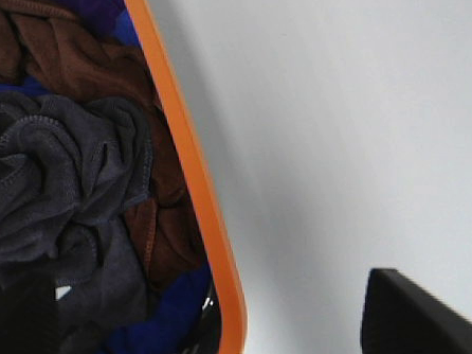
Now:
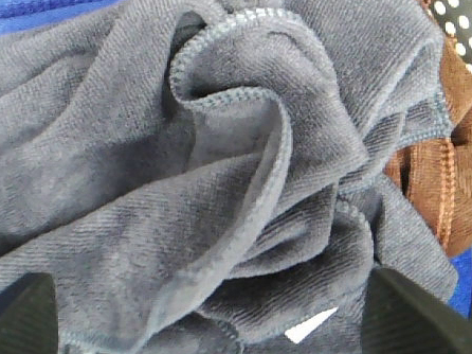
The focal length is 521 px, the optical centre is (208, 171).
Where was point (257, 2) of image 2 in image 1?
[41, 112]
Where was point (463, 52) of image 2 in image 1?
hidden
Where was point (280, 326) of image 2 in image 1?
hidden
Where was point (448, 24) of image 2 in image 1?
hidden
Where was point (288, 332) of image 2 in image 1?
hidden
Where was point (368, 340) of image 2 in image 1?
on the gripper
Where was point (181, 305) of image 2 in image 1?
out of view
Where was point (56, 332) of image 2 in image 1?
on the gripper
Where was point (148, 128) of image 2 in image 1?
out of view
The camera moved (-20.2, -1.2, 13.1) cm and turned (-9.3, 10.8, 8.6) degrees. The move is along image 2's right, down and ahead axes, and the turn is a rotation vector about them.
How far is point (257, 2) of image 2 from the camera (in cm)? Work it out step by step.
Match in image 1: (41, 112)
Lens distortion: small
Without the rotation = (41, 112) rotated by (9.3, -10.8, -8.6) degrees = (-98, 52)
Parallax in x = -98 − 257 = -355 px
Pixels from centre = -98 − 208 = -306 px
Depth = (focal length × move right − pixels from centre × move ahead) ÷ parallax = (521 × (-20.2) − (-306) × 13.1) ÷ (-355) = (-10524.2 − (-4008.6)) ÷ (-355) = -6515.6 ÷ (-355) = 18.4 cm
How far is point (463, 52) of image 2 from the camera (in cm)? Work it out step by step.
Match in image 1: hidden, so can't triangulate
Depth ≈ 23.1 cm
